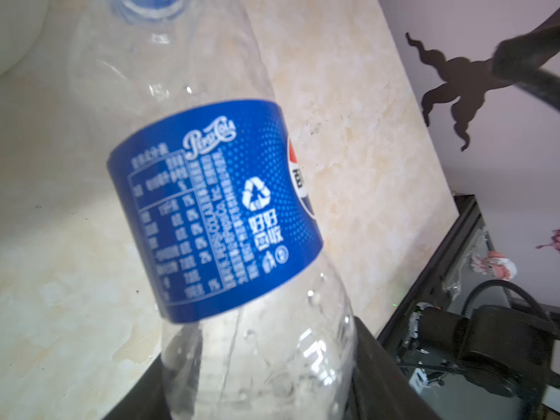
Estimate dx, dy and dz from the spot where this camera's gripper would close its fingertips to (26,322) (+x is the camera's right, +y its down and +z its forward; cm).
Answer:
(-18.4, 3.2, 7.3)

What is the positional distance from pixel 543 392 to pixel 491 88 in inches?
16.78

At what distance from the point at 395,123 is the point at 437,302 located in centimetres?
29.9

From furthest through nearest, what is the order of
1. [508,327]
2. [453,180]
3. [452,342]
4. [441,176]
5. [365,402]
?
[453,180] > [441,176] > [452,342] > [508,327] > [365,402]

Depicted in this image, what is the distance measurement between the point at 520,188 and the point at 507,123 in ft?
0.412

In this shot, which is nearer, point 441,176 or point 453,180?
point 441,176

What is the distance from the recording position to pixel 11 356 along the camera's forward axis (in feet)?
0.539

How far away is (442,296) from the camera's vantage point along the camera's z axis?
435 mm

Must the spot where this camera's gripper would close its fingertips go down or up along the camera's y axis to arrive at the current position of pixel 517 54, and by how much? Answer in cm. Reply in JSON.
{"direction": "up", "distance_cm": 12.4}

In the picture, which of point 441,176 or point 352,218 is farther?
point 441,176

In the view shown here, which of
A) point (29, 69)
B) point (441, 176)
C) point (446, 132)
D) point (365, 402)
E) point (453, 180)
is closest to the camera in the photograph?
point (365, 402)

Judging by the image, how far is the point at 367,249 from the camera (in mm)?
363

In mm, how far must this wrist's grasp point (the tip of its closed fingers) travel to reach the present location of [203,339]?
47

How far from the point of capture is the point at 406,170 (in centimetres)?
42.5

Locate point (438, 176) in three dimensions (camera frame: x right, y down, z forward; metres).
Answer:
(0.310, -0.063, 0.476)

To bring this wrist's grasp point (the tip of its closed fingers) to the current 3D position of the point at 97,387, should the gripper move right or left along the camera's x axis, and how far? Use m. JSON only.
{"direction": "left", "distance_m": 0.144}

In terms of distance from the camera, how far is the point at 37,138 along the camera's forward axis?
0.572ft

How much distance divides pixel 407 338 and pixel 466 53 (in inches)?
18.47

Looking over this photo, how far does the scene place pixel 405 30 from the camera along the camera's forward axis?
1.536 ft

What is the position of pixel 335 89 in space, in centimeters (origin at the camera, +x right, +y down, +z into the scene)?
(8.2, -16.8, 34.7)

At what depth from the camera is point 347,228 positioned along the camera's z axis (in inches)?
13.54

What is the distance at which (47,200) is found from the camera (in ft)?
0.579

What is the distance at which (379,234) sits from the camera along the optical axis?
1.243ft

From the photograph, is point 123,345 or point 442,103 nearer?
point 123,345

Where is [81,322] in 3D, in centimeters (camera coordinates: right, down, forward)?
(-16.2, 8.5, 18.6)

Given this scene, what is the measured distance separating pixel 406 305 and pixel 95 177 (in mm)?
448

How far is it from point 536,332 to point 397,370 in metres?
0.348
